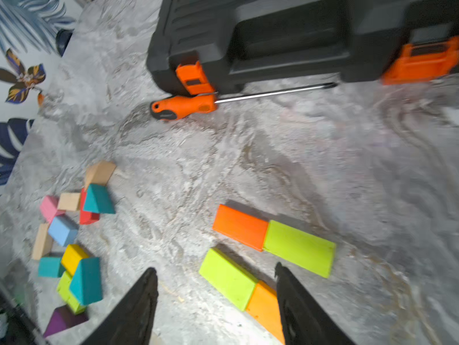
The screwdriver seen at column 173, row 108: how far in front of the fingers, along the direction the hand points, in centimetres? Roughly is fine. 23 cm
The red block seen at column 87, row 217: how far in front of the fingers, along the direction the hand points, in centimetres? Roughly is fine. 18 cm
Move the end effector until it points at the screwdriver seen at column 173, row 108 — how far in each direction, sideways and vertical, in centimetres? Roughly is fine. 7 cm left, then 4 cm up
gripper has to go left to reach the red block seen at column 87, row 217? Answer yes or no. Yes
